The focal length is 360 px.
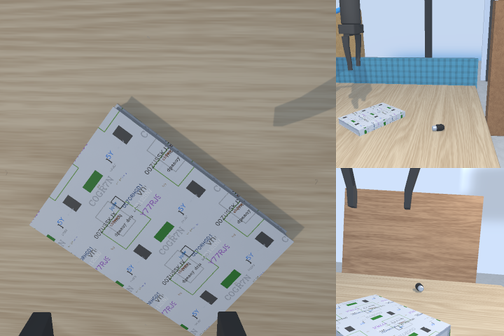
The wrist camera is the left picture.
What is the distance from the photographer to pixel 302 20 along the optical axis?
27.2 cm

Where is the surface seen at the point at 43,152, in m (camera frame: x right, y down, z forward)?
(-0.107, -0.014, 0.304)

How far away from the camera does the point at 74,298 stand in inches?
13.61

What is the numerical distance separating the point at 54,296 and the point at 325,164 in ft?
0.913

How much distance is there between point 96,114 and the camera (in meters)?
0.294

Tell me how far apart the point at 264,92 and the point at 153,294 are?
199 millimetres

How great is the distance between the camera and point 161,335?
35.6 cm

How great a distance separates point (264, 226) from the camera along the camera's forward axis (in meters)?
0.299

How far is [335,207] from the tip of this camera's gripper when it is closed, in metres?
0.241

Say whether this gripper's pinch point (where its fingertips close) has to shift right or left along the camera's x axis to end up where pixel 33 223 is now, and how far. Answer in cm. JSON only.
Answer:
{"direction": "left", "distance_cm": 10.3}

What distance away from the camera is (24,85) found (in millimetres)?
287

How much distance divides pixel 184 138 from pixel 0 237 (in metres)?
0.194

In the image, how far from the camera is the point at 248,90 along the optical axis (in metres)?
0.287

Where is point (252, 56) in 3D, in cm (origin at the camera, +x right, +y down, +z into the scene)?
(6.5, -8.7, 27.9)

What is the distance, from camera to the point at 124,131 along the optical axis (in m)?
0.277

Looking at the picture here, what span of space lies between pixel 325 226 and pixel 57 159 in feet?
0.797

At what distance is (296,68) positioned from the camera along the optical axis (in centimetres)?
28.2

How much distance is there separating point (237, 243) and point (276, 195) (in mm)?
54

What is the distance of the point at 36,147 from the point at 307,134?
0.227 meters

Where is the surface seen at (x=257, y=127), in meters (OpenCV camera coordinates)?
(0.074, -0.033, 0.295)

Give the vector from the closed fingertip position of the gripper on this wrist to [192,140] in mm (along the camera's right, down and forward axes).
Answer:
(33, -82, 165)
